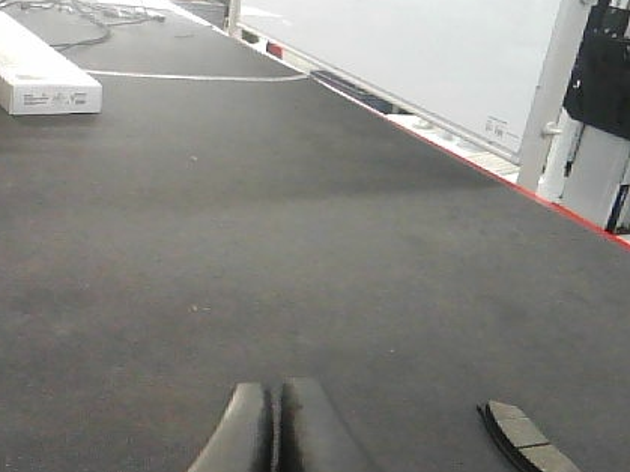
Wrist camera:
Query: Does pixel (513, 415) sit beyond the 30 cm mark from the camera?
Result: yes
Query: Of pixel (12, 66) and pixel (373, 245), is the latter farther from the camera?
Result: no
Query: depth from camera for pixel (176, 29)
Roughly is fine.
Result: 200 cm
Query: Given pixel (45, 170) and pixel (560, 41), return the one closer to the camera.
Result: pixel (45, 170)
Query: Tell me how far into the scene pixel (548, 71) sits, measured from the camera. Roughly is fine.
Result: 115 cm
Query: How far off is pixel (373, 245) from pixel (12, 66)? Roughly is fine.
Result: 68 cm
